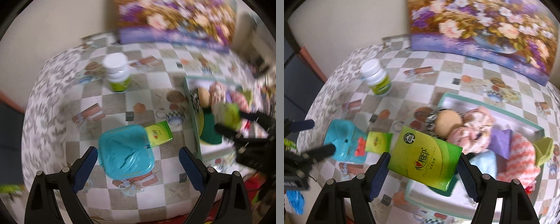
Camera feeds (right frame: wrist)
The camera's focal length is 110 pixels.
What is the distance between the camera and the pink scrunchie at (474, 133)?
[A] 3.0 cm
[B] 16.1 cm
[C] 5.2 cm
[D] 9.2 cm
B
Tell me the distance between the camera and the green tissue pack at (424, 159).
[A] 9.5 cm
[B] 14.7 cm
[C] 22.7 cm
A
Please compute the straight-line distance between the green tissue pack at (424, 159) and the pink scrunchie at (474, 133).
[A] 10.3 cm
[B] 5.3 cm
A
